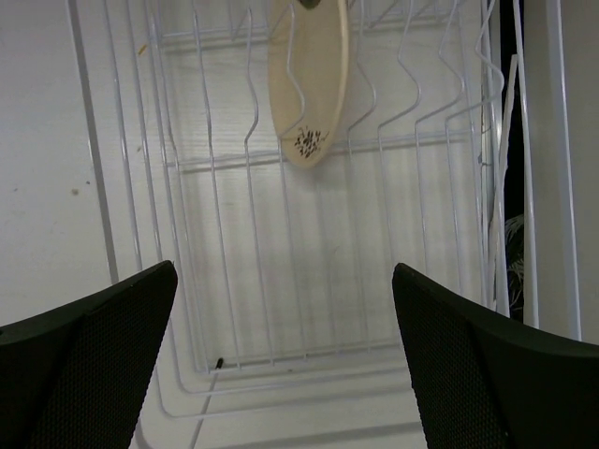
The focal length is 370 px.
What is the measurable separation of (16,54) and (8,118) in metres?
0.06

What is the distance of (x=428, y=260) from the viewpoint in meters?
0.35

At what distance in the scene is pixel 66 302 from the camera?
0.35 metres

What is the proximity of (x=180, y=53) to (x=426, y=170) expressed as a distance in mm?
254

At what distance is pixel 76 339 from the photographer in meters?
0.08

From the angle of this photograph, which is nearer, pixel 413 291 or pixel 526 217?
pixel 413 291

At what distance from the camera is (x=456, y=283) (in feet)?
1.18

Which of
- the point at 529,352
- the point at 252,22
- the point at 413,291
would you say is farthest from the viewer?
the point at 252,22

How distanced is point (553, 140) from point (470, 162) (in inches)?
2.82

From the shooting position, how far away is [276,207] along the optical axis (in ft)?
1.14

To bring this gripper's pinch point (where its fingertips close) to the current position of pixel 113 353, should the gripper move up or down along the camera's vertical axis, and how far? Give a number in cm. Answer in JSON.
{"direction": "down", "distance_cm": 1.7}

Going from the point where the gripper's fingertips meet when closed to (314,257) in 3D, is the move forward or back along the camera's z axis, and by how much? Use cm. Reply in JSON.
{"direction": "forward", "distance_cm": 20.4}

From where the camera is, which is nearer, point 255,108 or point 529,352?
point 529,352

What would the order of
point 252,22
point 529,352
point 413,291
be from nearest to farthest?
point 529,352, point 413,291, point 252,22

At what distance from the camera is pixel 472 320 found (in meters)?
0.09

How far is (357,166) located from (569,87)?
19.3cm

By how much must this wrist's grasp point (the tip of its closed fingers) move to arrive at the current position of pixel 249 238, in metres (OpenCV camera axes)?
(-0.042, -0.009, 0.201)

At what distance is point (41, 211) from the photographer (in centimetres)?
34.4

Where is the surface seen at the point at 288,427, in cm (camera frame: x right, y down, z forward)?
(-1.1, 19.8, 36.7)

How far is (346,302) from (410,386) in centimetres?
10.9

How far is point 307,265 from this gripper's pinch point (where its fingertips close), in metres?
0.20

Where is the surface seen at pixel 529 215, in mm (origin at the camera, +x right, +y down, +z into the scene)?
(223, -14, 353)

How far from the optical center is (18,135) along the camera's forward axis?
338mm

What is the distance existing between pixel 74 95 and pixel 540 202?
44.9cm

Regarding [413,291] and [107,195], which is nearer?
[413,291]

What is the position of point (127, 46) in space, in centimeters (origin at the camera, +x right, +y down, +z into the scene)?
(-15.8, -16.9, 33.3)

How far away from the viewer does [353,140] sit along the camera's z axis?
0.34 m
